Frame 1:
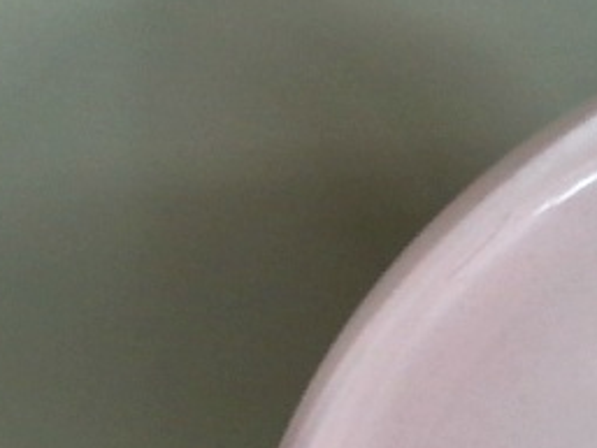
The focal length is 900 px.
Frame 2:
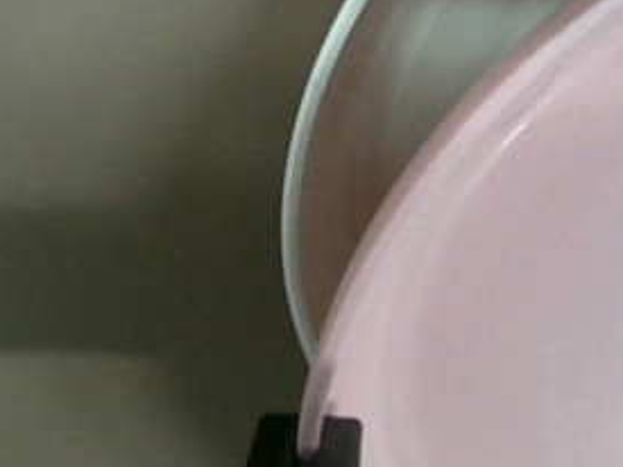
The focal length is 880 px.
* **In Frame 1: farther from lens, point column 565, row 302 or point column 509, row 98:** Point column 509, row 98.
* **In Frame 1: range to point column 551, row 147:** 12.8 cm.
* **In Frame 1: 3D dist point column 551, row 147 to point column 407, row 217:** 17.4 cm.
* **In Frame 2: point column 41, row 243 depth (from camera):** 19.4 cm.
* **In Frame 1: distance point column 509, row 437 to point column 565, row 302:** 2.8 cm.
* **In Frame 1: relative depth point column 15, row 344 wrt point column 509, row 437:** 13.4 cm.
